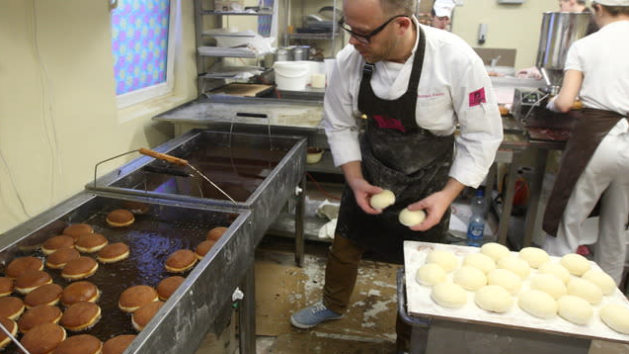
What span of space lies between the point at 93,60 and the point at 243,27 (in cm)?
219

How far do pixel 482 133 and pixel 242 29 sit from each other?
3002mm

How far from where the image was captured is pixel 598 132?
2474 millimetres

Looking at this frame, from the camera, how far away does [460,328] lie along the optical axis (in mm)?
1333

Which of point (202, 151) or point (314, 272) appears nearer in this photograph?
point (202, 151)

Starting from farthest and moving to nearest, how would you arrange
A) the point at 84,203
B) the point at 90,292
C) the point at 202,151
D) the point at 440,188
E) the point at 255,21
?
the point at 255,21
the point at 202,151
the point at 440,188
the point at 84,203
the point at 90,292

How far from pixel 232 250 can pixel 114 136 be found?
1.38 metres

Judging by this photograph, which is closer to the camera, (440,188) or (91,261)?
(91,261)

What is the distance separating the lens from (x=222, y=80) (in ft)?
12.1

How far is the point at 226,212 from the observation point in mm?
1674

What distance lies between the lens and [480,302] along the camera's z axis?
4.48 ft

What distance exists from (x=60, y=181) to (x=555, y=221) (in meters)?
2.72

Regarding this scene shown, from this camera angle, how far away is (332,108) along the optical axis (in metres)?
2.07

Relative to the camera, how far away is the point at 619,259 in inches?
108

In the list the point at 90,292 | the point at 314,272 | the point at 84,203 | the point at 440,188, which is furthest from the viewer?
the point at 314,272

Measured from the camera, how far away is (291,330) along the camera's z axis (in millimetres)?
2479

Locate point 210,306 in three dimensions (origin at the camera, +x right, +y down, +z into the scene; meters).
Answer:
(-0.32, 0.40, 1.39)

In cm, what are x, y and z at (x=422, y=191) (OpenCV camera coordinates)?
(47, 6, 201)

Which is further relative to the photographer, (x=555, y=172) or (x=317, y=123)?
(x=555, y=172)

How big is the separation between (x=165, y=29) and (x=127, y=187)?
63.4 inches

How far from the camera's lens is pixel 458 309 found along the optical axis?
1.34m

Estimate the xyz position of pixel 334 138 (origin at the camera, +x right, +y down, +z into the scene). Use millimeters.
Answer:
(90, -177, 2095)

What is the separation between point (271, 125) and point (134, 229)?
3.56 ft
